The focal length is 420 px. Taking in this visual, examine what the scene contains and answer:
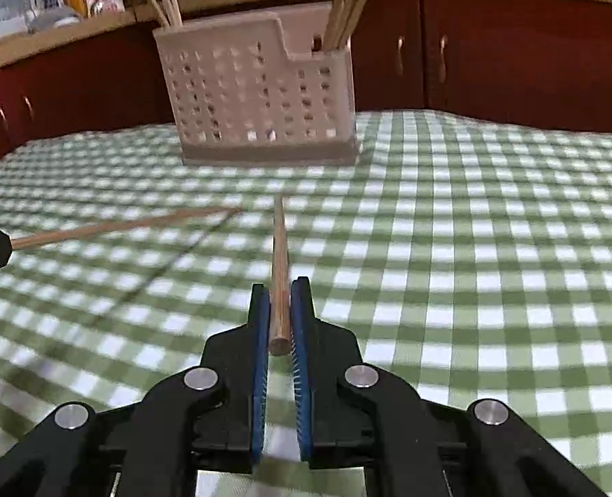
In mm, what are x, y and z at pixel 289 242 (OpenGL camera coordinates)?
(-11, 4, -292)

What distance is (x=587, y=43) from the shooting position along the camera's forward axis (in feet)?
1.47

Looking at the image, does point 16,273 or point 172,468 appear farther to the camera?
point 16,273

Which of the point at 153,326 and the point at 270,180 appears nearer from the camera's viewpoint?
the point at 153,326

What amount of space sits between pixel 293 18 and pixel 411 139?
17.3cm

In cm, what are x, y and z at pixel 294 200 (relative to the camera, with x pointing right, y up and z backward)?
(-1.0, 3.9, -34.0)

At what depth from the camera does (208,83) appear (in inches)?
14.26

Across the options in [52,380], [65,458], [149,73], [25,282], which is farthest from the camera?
[149,73]

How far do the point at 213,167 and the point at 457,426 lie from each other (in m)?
0.38

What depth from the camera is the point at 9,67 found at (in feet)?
2.12

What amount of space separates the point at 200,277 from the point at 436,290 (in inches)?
5.87

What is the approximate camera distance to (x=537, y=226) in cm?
27.0

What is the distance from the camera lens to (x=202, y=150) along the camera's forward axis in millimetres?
411

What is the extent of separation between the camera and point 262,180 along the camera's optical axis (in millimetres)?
378

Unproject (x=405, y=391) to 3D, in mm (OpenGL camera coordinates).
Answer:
(19, -28, -75)

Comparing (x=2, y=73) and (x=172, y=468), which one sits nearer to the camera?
(x=172, y=468)

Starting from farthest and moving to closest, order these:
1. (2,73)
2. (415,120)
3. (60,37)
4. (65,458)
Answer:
1. (60,37)
2. (2,73)
3. (415,120)
4. (65,458)

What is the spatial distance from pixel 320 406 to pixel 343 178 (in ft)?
0.99

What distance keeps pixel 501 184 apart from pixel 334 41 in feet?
0.60

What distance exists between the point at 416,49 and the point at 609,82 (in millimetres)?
320

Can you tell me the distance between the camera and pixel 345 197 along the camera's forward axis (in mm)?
336

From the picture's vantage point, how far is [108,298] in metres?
0.26

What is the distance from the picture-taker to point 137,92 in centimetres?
96.3
